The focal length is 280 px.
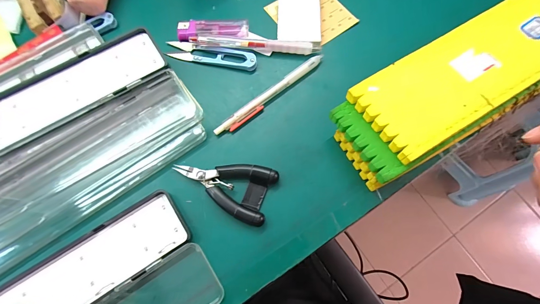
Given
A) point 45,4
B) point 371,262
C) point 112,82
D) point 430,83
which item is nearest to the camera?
point 430,83

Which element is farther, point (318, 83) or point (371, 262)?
point (371, 262)

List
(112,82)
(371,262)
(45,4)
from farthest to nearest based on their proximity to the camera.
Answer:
(371,262) → (45,4) → (112,82)

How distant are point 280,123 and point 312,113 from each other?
1.39 inches

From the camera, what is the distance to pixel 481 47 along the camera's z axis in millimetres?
253

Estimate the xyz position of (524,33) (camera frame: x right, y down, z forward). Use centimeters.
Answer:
(23.8, -11.1, 25.9)

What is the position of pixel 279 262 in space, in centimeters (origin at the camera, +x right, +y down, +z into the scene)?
(0.8, 9.7, 24.4)

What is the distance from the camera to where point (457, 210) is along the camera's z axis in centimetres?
101.9

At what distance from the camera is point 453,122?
0.229 metres

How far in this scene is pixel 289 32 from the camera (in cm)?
30.8

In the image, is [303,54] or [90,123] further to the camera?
[303,54]

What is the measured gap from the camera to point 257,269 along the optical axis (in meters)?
0.244

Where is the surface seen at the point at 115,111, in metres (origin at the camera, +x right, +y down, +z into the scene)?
(-0.149, -0.039, 0.268)

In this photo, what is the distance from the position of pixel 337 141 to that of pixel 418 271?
0.923 m

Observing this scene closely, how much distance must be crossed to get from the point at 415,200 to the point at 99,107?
1051 millimetres

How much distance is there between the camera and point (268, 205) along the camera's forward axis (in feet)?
0.857

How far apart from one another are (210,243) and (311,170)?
11.5cm

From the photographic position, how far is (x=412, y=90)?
0.789ft

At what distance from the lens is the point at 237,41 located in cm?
30.3

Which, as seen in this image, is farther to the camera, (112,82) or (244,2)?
(244,2)

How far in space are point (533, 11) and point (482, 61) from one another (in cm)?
8.6

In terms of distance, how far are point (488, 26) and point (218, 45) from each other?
26.7 centimetres

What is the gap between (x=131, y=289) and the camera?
9.32 inches
